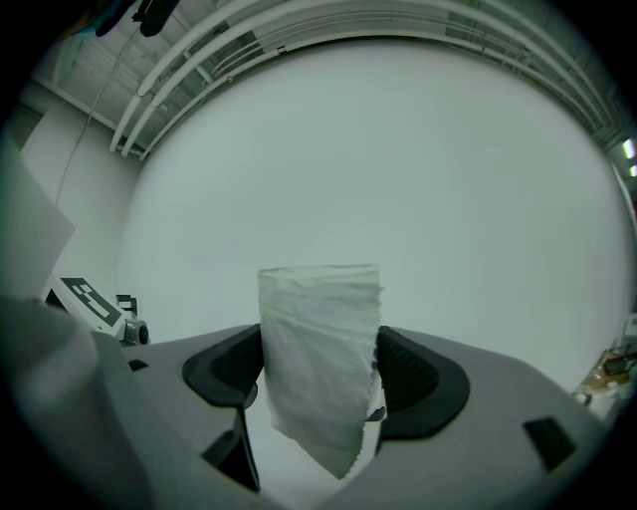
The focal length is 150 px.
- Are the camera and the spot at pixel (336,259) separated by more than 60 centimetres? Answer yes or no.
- no
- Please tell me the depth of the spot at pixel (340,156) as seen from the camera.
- 29.0 centimetres
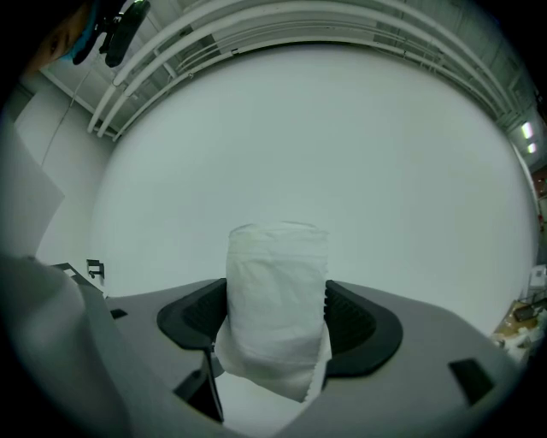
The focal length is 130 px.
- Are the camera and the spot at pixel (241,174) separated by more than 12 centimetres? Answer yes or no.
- yes
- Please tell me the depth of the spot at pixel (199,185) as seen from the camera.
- 24.9 centimetres
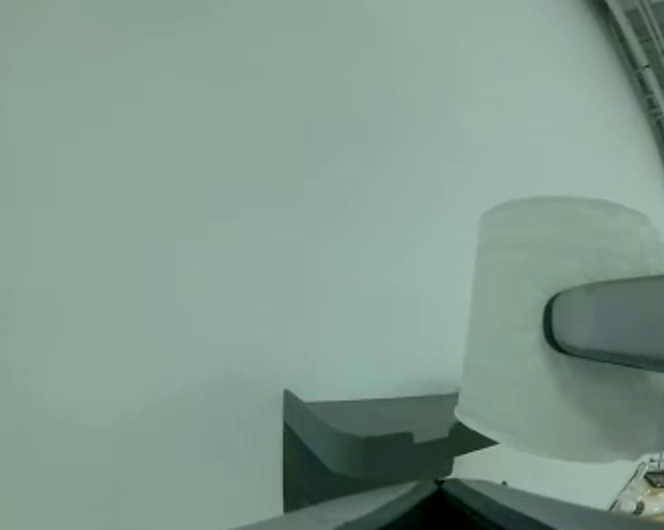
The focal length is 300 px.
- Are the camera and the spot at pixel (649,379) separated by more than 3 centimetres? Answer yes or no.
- yes
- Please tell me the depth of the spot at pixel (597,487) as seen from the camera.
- 39.7 centimetres
